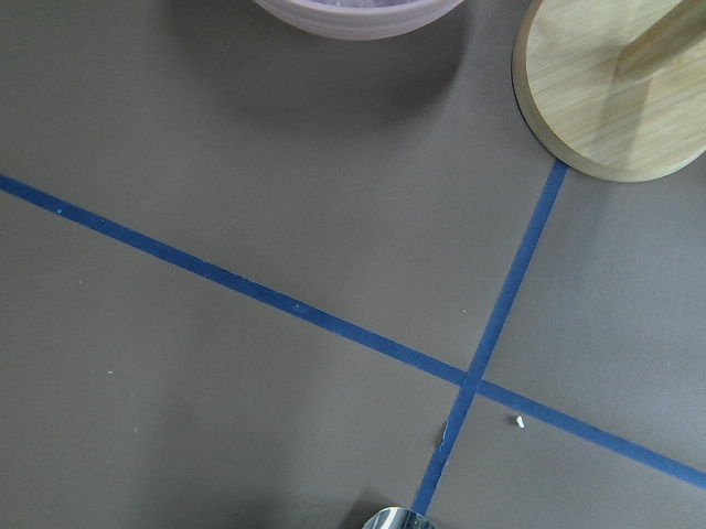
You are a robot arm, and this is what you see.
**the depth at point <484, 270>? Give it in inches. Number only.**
13.3

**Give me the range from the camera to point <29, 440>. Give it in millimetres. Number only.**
320

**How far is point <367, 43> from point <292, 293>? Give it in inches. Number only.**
6.9

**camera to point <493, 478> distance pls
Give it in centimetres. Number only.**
32.9

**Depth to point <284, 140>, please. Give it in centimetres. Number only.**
33.8

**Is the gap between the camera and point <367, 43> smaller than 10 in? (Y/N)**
N.

